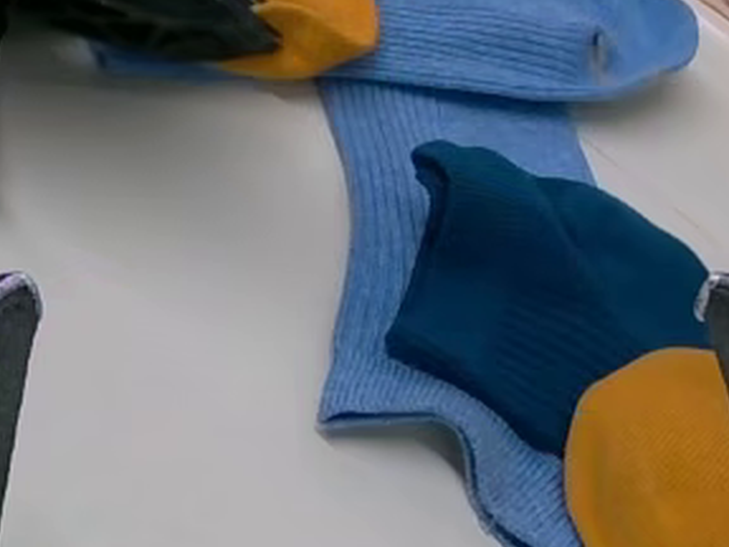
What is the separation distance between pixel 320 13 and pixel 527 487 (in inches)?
5.60

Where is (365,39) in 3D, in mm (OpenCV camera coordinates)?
(0, -67, 281)

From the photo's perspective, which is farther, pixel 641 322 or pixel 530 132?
pixel 530 132

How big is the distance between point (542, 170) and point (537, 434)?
9.5 cm

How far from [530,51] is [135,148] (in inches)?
5.31

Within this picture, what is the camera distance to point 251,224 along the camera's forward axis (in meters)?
0.244

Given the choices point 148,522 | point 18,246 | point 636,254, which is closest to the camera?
point 148,522

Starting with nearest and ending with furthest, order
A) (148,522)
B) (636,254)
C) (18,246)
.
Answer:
(148,522) < (18,246) < (636,254)

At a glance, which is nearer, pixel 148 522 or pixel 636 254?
pixel 148 522

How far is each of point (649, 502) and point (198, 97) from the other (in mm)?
155

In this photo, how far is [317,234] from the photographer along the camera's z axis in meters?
0.249

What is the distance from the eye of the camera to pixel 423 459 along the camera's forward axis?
214 mm

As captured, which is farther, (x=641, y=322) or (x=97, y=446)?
(x=641, y=322)

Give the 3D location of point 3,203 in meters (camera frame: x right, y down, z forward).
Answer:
(-0.084, -0.016, 0.224)

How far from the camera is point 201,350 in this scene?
214mm

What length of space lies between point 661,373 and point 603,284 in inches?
1.23

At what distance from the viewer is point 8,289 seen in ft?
0.297

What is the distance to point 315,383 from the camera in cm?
21.8

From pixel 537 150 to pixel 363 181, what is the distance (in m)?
0.061

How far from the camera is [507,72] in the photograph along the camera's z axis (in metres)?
0.308

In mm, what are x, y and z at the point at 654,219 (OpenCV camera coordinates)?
(84, -16, 293)

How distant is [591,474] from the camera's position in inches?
8.17

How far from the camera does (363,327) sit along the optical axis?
0.228 meters
